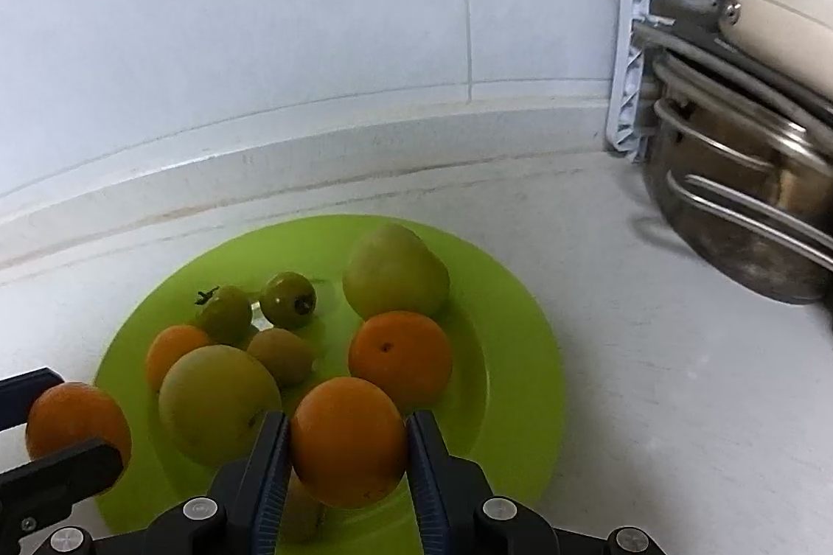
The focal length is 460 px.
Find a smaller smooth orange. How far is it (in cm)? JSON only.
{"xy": [347, 443], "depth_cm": 10.6}
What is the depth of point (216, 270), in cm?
25.5
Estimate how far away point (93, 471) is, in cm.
11.4
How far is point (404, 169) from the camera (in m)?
0.338
